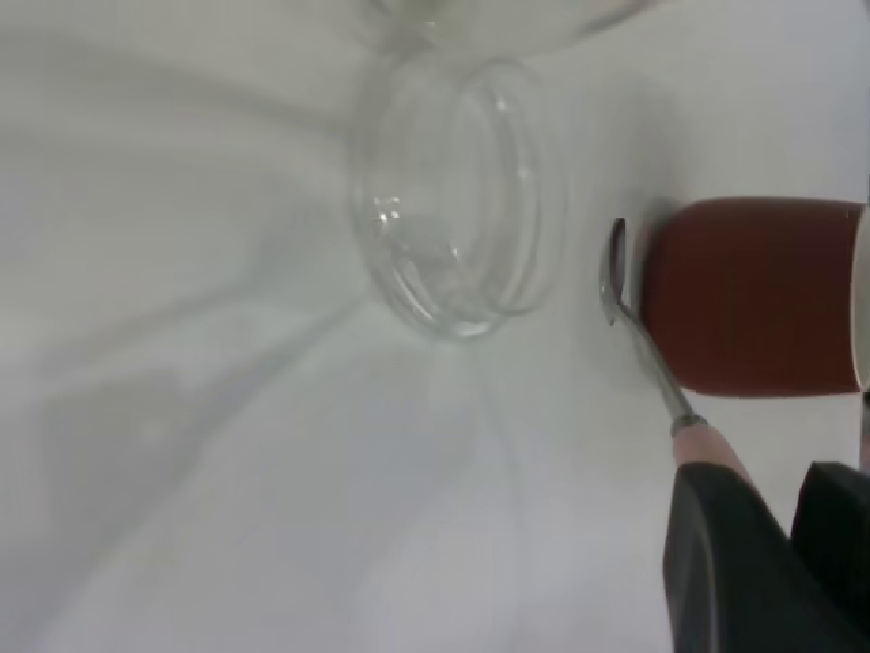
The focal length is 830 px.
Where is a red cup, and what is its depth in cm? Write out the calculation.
Location: (756, 295)
Edges: (755, 199), (755, 396)
Size in pixels = 396 − 199 = 197 px
Real size ≈ 8.9 cm
Distance from the camera = focal length × real size / size in pixels = 830 × 8.9 / 197 = 37.5 cm
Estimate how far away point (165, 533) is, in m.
0.19
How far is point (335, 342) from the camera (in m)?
0.23
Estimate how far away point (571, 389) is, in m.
0.34
